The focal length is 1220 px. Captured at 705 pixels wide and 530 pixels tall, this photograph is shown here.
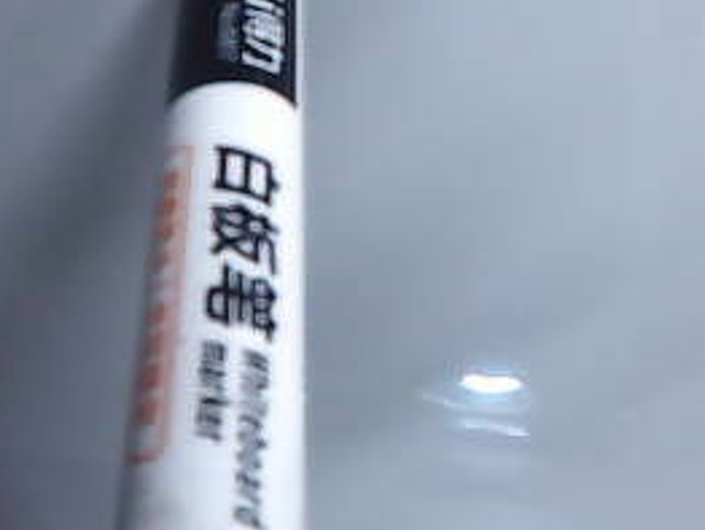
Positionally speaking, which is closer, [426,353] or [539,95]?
[539,95]

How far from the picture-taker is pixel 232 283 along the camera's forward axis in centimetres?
10.9

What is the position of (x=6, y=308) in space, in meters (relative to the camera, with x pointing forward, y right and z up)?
(0.283, -0.080, -0.010)

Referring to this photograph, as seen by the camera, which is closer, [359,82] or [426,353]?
[359,82]

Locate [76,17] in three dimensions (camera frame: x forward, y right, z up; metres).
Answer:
(0.206, -0.047, 0.042)

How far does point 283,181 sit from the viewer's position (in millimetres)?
121

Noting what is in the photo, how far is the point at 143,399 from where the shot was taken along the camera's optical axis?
103mm

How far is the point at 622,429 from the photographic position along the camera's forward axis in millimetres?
253

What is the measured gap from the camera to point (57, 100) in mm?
224

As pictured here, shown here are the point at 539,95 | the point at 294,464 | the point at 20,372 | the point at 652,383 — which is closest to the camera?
the point at 294,464

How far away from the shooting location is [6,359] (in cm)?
30.1

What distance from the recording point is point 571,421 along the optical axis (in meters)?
0.256

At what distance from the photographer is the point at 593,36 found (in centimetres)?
18.1

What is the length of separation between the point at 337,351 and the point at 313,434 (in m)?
0.034

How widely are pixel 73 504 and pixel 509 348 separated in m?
0.161

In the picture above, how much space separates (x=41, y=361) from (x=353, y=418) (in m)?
0.078

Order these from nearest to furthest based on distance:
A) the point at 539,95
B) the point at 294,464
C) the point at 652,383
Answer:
1. the point at 294,464
2. the point at 539,95
3. the point at 652,383

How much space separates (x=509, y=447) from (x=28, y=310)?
4.42 inches

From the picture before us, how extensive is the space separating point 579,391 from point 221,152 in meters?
0.145

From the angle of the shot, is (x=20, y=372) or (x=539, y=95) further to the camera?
(x=20, y=372)

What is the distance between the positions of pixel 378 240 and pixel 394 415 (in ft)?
0.186

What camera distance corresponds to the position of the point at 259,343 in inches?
4.18

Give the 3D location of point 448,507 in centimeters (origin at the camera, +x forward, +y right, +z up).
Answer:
(29.5, 2.2, -5.6)
